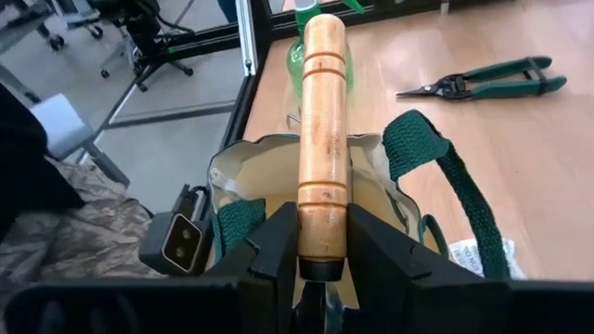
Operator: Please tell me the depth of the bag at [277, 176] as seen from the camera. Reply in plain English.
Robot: Close to 18.0 cm.
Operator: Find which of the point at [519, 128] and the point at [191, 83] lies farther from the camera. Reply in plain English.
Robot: It's the point at [191, 83].
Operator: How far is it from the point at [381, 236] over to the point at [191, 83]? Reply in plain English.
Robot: Best guess: 243.4 cm.
